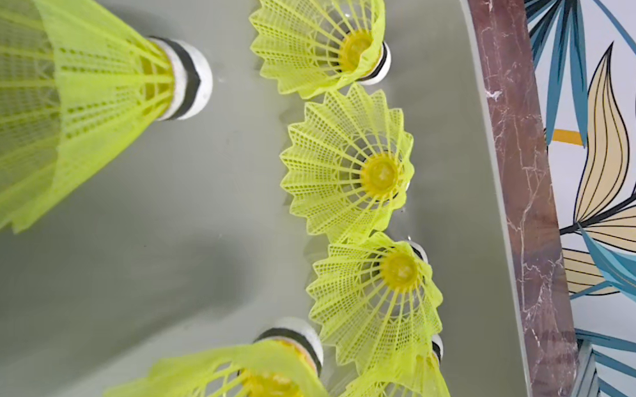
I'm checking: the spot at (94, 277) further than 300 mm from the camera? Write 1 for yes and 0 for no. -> 0
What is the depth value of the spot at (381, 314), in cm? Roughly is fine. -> Approximately 22 cm.
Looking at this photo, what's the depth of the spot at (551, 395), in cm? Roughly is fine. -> Approximately 48 cm.
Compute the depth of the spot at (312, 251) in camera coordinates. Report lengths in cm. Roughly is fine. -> Approximately 21 cm.
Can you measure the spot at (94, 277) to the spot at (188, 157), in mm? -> Approximately 51 mm.
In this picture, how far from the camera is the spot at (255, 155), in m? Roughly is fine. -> Approximately 0.19 m.
